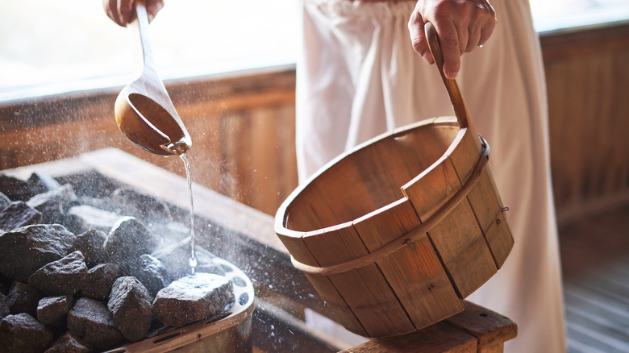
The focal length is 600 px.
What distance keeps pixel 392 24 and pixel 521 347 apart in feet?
2.76

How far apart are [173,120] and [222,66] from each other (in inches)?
50.2

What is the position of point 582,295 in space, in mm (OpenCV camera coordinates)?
(1084, 481, 2416)

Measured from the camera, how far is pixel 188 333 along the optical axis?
77 centimetres

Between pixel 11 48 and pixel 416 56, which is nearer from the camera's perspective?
pixel 416 56

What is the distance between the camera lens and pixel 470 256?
75 centimetres

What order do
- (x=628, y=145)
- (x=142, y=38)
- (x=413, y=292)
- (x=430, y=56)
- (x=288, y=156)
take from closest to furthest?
1. (x=413, y=292)
2. (x=430, y=56)
3. (x=142, y=38)
4. (x=288, y=156)
5. (x=628, y=145)

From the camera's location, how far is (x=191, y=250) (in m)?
0.99

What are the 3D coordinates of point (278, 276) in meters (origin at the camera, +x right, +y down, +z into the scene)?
(-0.06, 0.18, 1.06)

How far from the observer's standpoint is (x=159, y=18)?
2.12m

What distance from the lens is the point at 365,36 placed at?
1445 millimetres

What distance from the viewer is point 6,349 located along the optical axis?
76 cm

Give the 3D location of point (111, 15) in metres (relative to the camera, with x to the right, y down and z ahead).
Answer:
(-0.39, -0.31, 1.15)

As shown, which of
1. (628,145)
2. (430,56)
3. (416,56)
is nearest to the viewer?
(430,56)

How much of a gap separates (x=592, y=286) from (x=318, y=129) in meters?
1.58

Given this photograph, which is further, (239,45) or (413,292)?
(239,45)

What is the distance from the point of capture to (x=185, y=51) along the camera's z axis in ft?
7.57

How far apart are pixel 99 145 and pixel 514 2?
99 centimetres

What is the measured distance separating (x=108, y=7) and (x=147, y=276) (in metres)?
0.55

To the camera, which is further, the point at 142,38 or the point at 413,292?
the point at 142,38

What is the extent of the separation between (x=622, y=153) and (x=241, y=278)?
9.51 ft

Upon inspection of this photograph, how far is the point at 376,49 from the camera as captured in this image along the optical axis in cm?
140

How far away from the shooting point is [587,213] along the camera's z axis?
124 inches
